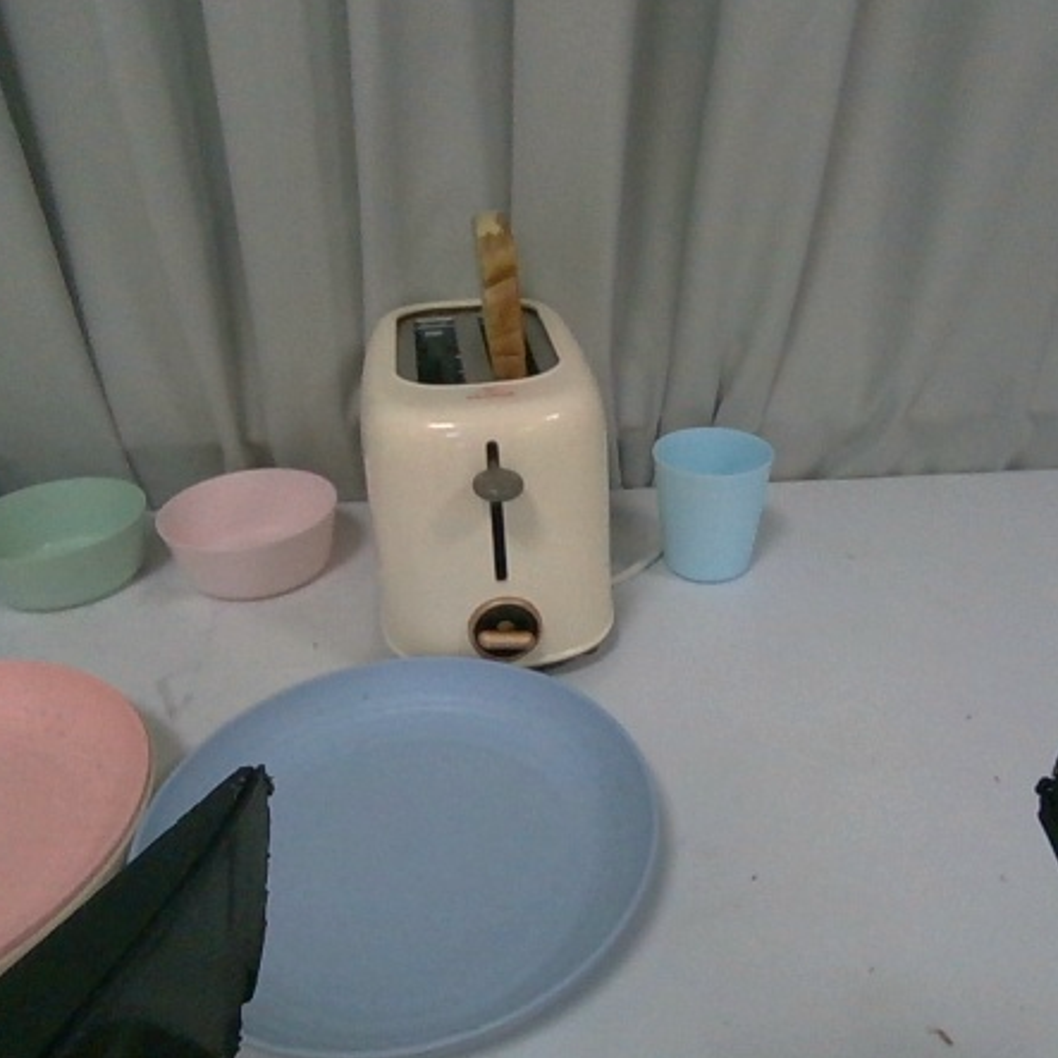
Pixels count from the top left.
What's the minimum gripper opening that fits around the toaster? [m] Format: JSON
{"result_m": 0.127}

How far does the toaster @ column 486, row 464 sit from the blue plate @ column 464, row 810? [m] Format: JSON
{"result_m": 0.169}

